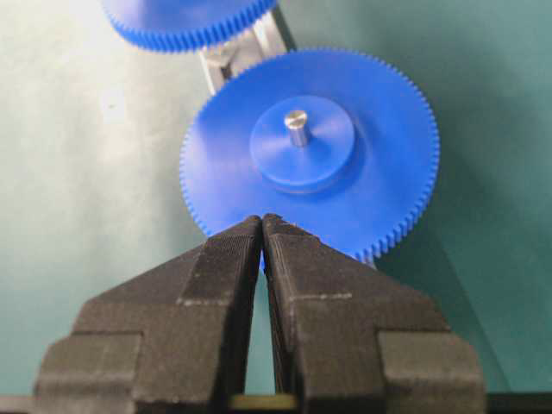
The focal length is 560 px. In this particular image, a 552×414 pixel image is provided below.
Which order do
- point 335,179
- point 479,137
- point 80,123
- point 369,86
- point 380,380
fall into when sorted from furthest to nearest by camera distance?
point 80,123
point 479,137
point 369,86
point 335,179
point 380,380

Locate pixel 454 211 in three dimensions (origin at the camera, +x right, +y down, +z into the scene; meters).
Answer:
(0.110, -0.002, 0.339)

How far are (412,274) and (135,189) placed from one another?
7.74 inches

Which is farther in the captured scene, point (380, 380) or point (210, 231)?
point (210, 231)

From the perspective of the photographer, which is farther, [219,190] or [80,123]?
[80,123]

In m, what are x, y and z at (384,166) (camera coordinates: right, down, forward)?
(0.060, -0.026, 0.303)

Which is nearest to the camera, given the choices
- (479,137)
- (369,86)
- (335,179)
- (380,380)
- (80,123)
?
(380,380)

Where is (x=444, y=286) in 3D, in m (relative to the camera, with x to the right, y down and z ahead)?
(0.098, 0.041, 0.320)

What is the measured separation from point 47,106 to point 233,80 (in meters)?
0.18

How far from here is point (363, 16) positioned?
16.57 inches

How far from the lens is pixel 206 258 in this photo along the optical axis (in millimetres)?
115

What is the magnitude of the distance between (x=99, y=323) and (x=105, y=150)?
14.06 inches

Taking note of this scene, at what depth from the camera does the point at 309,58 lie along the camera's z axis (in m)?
0.34

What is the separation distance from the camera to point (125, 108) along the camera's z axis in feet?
1.41

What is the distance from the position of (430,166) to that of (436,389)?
242 millimetres

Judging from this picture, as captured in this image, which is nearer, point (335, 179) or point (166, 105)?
point (335, 179)

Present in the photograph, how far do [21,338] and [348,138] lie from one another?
0.24m

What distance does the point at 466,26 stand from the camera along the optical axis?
39.9cm

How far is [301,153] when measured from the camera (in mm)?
306

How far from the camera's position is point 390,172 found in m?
0.30

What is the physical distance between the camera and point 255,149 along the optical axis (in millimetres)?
313

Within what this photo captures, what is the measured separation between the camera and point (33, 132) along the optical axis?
0.44m

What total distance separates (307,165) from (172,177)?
0.13 m
